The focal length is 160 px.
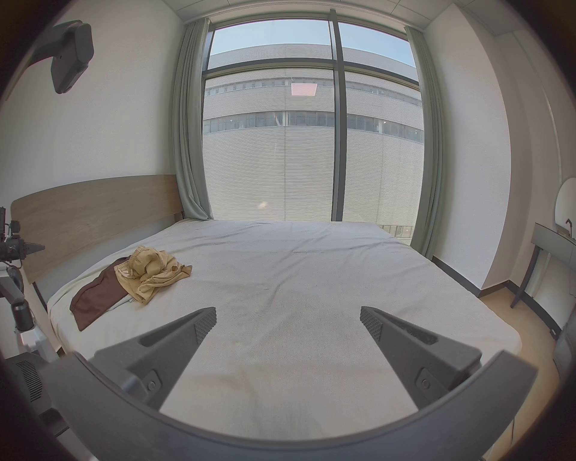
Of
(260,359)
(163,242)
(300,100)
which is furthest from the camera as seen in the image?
(300,100)

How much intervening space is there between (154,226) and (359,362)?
1592 millimetres

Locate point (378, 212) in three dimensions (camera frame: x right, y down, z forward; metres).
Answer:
(0.929, -0.184, 1.441)

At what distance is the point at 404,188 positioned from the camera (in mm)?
1336

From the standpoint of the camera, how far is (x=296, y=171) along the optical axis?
1468 mm

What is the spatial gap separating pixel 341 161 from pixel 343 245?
2.694ft

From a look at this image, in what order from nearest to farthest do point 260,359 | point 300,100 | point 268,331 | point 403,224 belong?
1. point 260,359
2. point 268,331
3. point 300,100
4. point 403,224

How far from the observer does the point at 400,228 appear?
57.67 inches

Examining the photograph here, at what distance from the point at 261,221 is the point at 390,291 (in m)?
1.16

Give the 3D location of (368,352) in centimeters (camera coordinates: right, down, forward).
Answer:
(18.9, 28.3, 27.8)

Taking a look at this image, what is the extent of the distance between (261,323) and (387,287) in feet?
1.53

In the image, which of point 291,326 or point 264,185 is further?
point 264,185

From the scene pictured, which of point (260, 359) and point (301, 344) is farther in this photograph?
point (301, 344)

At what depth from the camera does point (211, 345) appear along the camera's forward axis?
0.31 meters

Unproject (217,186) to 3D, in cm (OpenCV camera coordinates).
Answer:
(-72.6, -45.9, 149.4)

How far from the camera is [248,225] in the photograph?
128.7 cm

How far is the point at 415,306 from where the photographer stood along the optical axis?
38.6 cm

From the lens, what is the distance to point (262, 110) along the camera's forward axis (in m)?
1.28

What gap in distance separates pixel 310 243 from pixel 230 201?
1.04m

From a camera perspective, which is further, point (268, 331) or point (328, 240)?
point (328, 240)

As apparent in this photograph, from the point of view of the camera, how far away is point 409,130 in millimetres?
1150

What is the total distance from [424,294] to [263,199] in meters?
1.46

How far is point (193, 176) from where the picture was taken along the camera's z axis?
1319 millimetres
